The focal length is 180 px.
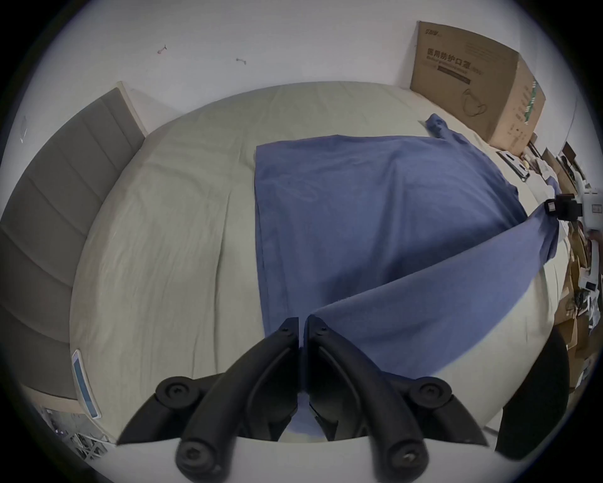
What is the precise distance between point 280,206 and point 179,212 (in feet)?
0.595

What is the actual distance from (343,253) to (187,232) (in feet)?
0.737

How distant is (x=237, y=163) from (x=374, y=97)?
1.863 feet

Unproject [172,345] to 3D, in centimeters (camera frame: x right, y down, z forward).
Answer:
(-16.3, 13.0, 16.0)

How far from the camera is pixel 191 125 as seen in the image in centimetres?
47.7

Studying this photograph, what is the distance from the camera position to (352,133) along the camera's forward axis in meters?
0.331

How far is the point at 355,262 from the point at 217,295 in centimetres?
16.5

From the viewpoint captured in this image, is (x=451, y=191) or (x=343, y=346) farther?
(x=451, y=191)

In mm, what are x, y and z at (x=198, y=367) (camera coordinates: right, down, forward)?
(-119, 144, 149)

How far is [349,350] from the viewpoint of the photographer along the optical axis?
0.071m

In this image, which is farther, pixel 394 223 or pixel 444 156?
pixel 444 156

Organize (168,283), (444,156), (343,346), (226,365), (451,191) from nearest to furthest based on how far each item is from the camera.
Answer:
(343,346)
(226,365)
(168,283)
(451,191)
(444,156)

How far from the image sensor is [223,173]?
0.293m

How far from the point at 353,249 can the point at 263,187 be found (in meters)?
0.161

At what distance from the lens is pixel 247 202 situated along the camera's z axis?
0.251 meters

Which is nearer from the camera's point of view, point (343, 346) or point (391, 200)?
point (343, 346)

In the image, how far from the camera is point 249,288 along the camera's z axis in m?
0.191

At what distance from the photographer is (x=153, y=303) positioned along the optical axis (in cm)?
18.6

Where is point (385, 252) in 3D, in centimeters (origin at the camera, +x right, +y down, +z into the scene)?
(10.0, 1.3, 19.8)

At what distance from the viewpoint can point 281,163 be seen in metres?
0.288

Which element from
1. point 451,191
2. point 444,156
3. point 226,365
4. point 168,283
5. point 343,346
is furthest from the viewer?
point 444,156

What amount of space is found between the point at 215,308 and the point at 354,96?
714 millimetres

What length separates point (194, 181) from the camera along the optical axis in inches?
11.54
